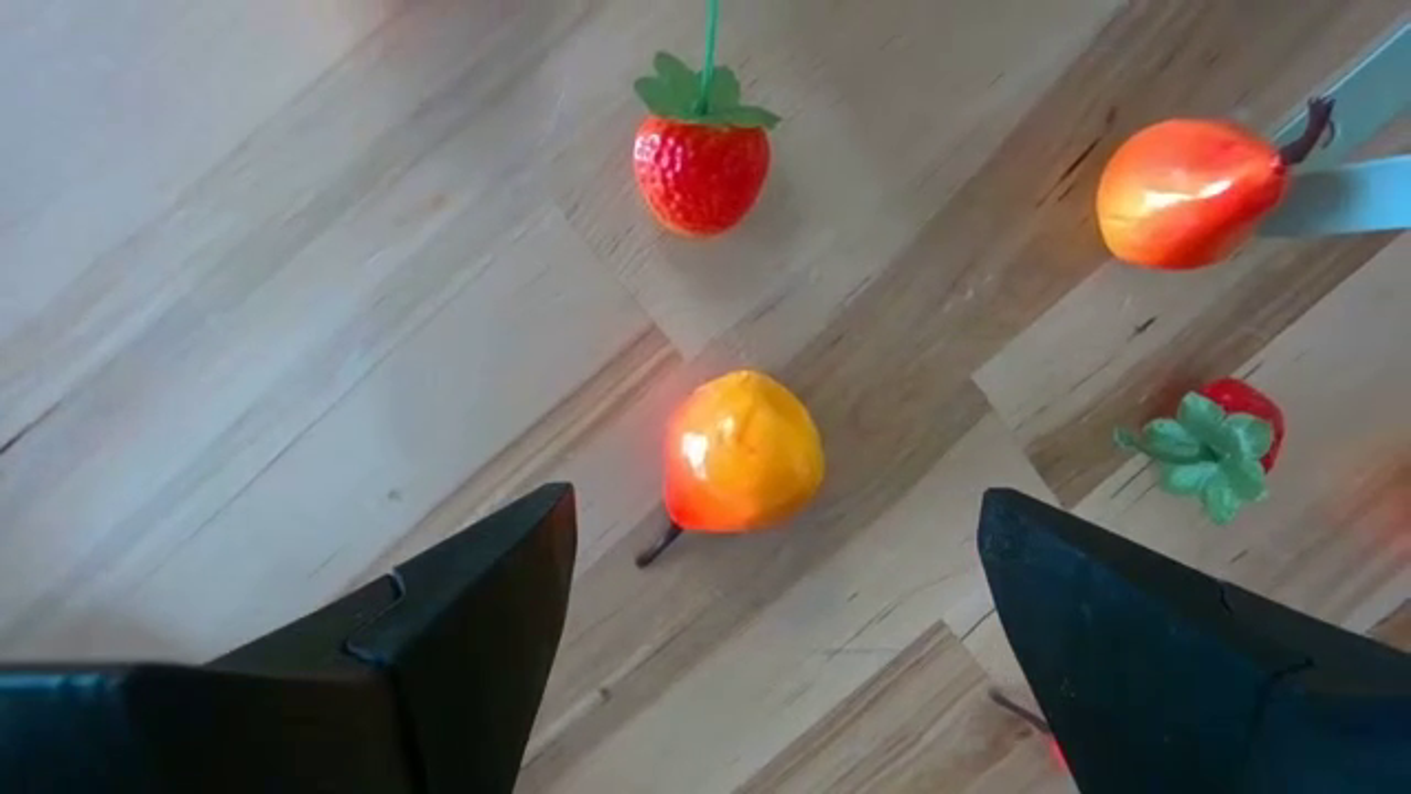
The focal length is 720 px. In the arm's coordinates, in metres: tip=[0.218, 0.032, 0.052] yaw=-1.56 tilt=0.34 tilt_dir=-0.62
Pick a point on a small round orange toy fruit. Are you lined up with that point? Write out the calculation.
Small round orange toy fruit: pixel (741, 453)
Where the gripper would land: (740, 496)
Offset right in the picture: about 0.001 m
Offset up in the picture: about 0.008 m
Picture right, in the arm's axes = (cos(yaw), sin(yaw)) = (cos(-1.56), sin(-1.56)) = (0.011, -1.000)
Picture up, in the arm's axes = (-sin(yaw), cos(yaw)) = (1.000, 0.011)
Move = offset right * picture right + offset up * picture up = 0.001 * (0.011, -1.000) + 0.008 * (1.000, 0.011) = (0.008, -0.001) m
Goal = tip + move = (0.218, 0.032) + (0.008, -0.001) = (0.226, 0.031) m
Length of the move = sqrt(0.008^2 + (-0.001)^2) = 0.008 m
Lined up (within 0.02 m)? 0.008 < 0.02, so yes
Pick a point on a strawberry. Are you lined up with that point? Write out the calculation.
Strawberry: pixel (1213, 448)
Where the gripper would land: (740, 496)
Offset right in the picture: about 0.113 m
Offset up in the picture: about 0.004 m
Picture right, in the arm's axes = (cos(yaw), sin(yaw)) = (cos(-1.56), sin(-1.56)) = (0.011, -1.000)
Picture up, in the arm's axes = (-sin(yaw), cos(yaw)) = (1.000, 0.011)
Move = offset right * picture right + offset up * picture up = 0.113 * (0.011, -1.000) + 0.004 * (1.000, 0.011) = (0.005, -0.113) m
Goal = tip + move = (0.218, 0.032) + (0.005, -0.113) = (0.223, -0.081) m
Length of the move = sqrt(0.005^2 + (-0.113)^2) = 0.113 m
Lined up (within 0.02 m)? 0.113 >= 0.02, so no
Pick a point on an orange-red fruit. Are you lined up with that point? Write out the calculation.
Orange-red fruit: pixel (697, 162)
Where the gripper would land: (740, 496)
Offset right in the picture: about -0.006 m
Offset up in the picture: about 0.061 m
Picture right, in the arm's axes = (cos(yaw), sin(yaw)) = (cos(-1.56), sin(-1.56)) = (0.011, -1.000)
Picture up, in the arm's axes = (-sin(yaw), cos(yaw)) = (1.000, 0.011)
Move = offset right * picture right + offset up * picture up = -0.006 * (0.011, -1.000) + 0.061 * (1.000, 0.011) = (0.061, 0.007) m
Goal = tip + move = (0.218, 0.032) + (0.061, 0.007) = (0.279, 0.039) m
Length of the move = sqrt(0.061^2 + 0.007^2) = 0.061 m
Lined up (within 0.02 m)? 0.061 >= 0.02, so no
